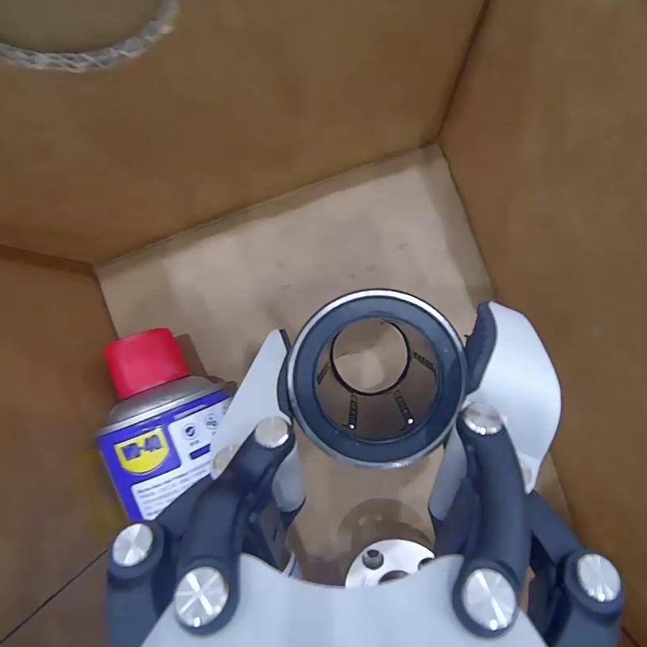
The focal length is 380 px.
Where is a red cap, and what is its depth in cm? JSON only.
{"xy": [146, 360], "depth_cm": 17.8}
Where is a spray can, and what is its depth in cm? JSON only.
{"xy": [153, 438], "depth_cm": 16.1}
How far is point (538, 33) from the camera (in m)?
0.104
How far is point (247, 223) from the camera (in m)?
0.219
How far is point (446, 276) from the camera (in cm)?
21.8
